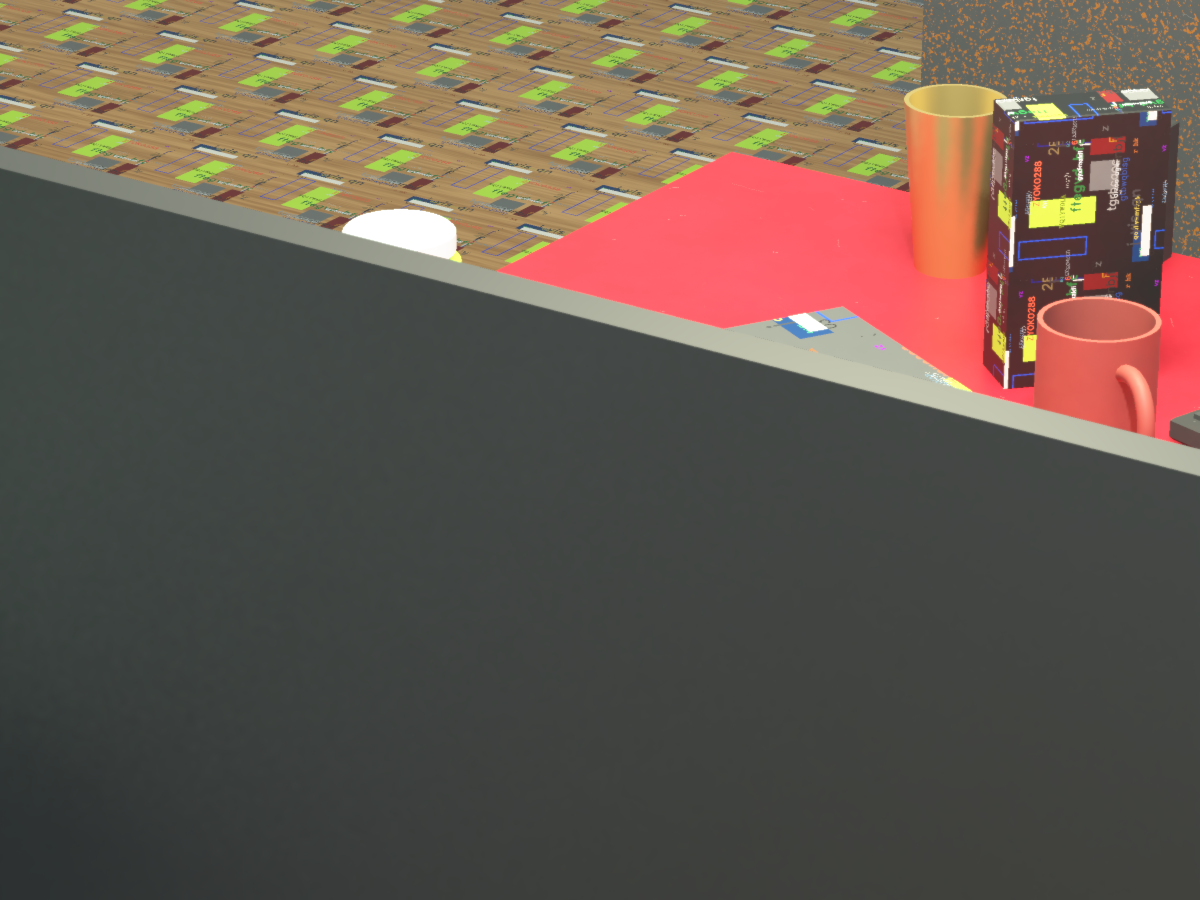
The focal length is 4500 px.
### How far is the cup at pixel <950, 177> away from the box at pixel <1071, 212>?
0.6 feet.

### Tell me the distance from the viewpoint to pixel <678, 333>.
5.3 feet.

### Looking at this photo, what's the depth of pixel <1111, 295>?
8.7 feet.

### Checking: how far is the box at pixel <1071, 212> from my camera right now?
8.6 feet.

